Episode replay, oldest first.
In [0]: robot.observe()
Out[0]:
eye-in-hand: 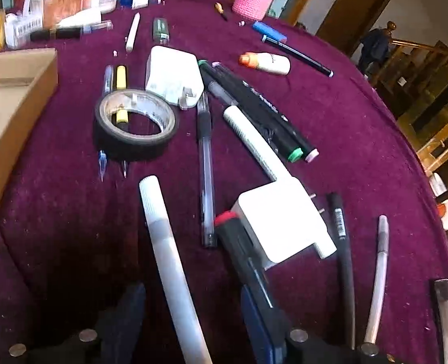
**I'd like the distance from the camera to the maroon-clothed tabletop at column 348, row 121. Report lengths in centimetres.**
Approx. 33.6 cm.

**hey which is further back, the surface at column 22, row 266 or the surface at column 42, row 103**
The surface at column 42, row 103.

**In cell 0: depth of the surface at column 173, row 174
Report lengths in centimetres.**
Approx. 16.5 cm.

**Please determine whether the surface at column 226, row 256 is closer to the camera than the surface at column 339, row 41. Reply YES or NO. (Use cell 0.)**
YES.

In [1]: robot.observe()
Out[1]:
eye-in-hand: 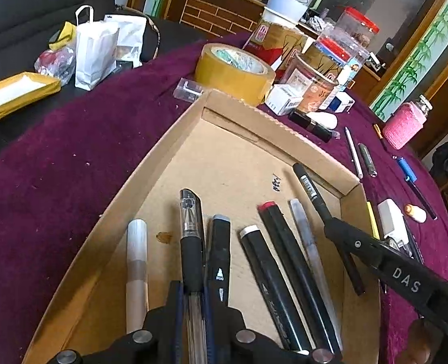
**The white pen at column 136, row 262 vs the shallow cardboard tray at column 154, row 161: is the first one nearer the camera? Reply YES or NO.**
YES.

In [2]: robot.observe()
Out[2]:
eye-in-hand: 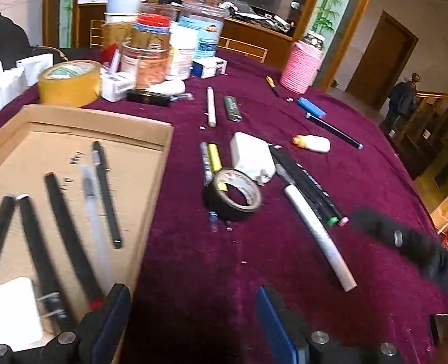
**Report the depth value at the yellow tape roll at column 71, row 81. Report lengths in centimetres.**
Approx. 29.7 cm.

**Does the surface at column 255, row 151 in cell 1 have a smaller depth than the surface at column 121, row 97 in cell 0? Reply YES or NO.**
NO.

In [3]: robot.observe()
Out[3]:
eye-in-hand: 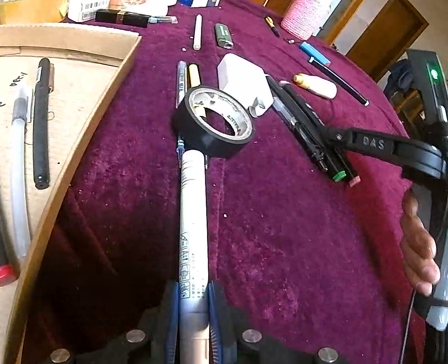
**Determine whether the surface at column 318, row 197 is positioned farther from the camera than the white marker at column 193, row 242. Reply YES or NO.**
YES.

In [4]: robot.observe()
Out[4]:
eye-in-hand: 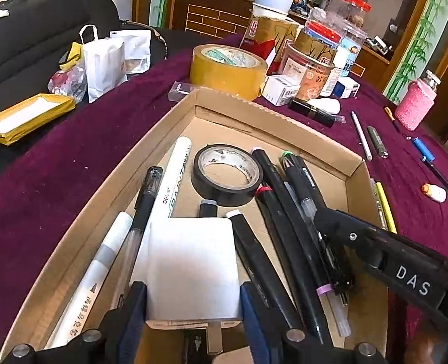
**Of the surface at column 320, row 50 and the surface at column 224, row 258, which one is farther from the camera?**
The surface at column 320, row 50.

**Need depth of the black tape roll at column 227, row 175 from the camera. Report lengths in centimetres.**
Approx. 22.6 cm.

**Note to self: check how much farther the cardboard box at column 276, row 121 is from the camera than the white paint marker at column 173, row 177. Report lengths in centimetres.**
Approx. 7.1 cm.

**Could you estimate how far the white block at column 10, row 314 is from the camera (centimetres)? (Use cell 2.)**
Approx. 9.3 cm.

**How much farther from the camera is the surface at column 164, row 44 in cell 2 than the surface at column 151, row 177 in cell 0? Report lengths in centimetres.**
21.6 cm.

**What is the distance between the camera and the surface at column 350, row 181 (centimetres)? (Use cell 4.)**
Approx. 26.7 cm.

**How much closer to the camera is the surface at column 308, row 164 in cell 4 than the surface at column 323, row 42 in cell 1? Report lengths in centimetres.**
4.4 cm.

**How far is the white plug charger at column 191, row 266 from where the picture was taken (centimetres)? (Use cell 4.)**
Approx. 11.5 cm.

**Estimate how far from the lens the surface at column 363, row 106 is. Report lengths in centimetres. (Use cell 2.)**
Approx. 420.9 cm.

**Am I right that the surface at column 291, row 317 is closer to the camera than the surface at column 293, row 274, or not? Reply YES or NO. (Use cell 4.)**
YES.

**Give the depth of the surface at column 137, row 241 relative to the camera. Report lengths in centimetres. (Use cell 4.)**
Approx. 15.3 cm.

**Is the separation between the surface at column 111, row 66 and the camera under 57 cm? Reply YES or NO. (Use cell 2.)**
YES.

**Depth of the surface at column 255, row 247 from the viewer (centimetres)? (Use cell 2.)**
Approx. 23.8 cm.

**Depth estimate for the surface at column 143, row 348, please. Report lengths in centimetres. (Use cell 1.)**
Approx. 6.4 cm.

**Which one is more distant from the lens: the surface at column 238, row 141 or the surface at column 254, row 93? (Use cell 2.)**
The surface at column 254, row 93.

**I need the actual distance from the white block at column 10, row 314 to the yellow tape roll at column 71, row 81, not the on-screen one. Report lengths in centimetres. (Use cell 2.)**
Approx. 32.6 cm.

